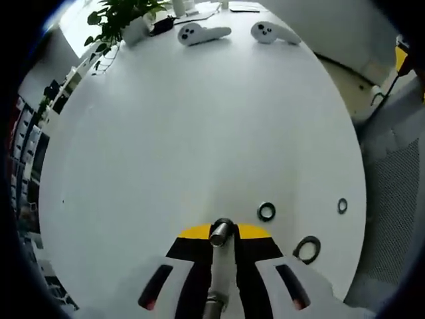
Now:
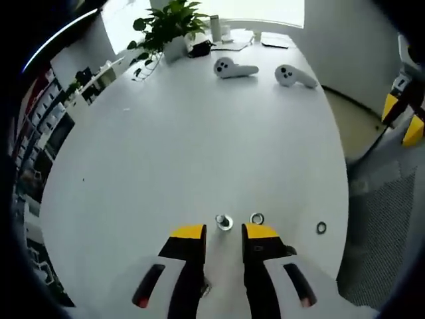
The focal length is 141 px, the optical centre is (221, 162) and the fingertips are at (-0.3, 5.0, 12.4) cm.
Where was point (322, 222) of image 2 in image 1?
[343, 199]
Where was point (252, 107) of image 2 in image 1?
[230, 69]
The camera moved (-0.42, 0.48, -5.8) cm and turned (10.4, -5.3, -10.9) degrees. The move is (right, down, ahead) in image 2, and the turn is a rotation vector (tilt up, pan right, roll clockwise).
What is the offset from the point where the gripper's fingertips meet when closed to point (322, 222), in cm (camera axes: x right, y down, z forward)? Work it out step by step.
Same point in image 1: (343, 199)
Lens distortion: too large to triangulate
Depth ≈ 15.5 cm
Right of the camera ≈ 15.1 cm
Down from the camera ≈ 9.0 cm
From the fingertips = (right, down, depth) - fingertips = (15.1, 9.0, 15.5) - (-0.3, 5.0, 12.4) = (15.4, 4.0, 3.1) cm
Between the fingers? no
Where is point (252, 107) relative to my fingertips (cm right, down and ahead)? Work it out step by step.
Same point in image 1: (230, 69)
Lens distortion: too large to triangulate
Depth ≈ 28.6 cm
Right of the camera ≈ 6.8 cm
Down from the camera ≈ -12.0 cm
From the fingertips = (right, down, depth) - fingertips = (6.8, -12.0, 28.6) - (-0.3, 5.0, 12.4) = (7.1, -17.0, 16.2) cm
Between the fingers? no
